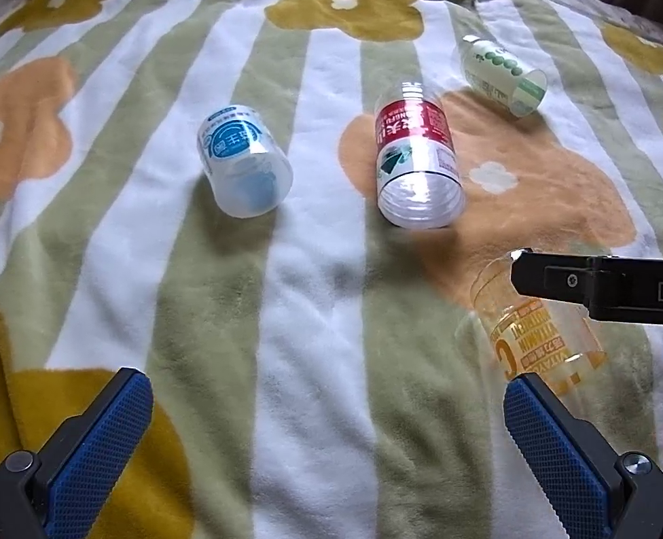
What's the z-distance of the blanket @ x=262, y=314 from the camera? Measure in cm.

That's 25.8 centimeters.

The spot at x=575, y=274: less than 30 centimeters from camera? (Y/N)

Y

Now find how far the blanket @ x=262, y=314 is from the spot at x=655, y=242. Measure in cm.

I get 34.6 centimeters.

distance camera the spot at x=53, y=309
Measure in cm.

It's 24.6 centimeters away.

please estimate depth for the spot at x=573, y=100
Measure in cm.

Approximately 44.0 centimeters.

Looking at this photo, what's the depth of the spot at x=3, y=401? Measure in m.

0.196 meters or so.

